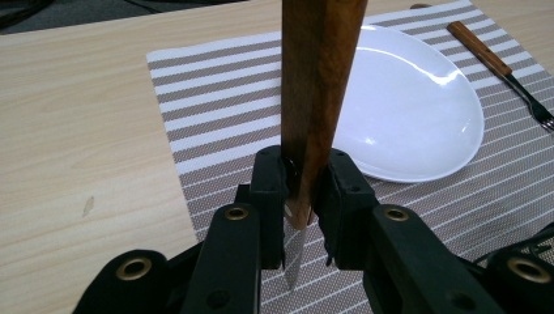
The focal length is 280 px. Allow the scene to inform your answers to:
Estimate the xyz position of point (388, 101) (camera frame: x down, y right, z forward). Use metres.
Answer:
(-0.058, 0.115, 0.292)

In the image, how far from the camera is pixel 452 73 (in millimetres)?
306

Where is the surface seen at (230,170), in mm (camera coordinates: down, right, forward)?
(11, -39, 241)

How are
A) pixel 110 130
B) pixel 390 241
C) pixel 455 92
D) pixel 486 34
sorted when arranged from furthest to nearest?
pixel 486 34 > pixel 455 92 > pixel 110 130 > pixel 390 241

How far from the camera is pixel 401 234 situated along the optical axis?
0.064 metres

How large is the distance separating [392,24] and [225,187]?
30.7 cm

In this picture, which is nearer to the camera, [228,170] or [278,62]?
[228,170]

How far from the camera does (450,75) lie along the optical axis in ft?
1.004

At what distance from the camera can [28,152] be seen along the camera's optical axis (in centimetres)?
23.2

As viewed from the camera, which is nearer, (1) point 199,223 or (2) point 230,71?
(1) point 199,223

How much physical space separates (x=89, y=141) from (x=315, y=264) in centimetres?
21.4

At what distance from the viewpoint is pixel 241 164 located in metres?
0.245

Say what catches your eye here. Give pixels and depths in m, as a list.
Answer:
- wooden handle [320, 79]: 0.063 m
- striped placemat [222, 111]: 0.271 m
- plate [404, 111]: 0.287 m

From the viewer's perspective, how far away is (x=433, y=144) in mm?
268

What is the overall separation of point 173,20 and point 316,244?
0.296 meters

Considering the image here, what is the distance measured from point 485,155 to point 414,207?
0.340 ft

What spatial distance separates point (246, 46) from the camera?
31.9 centimetres

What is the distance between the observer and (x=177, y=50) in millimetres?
306
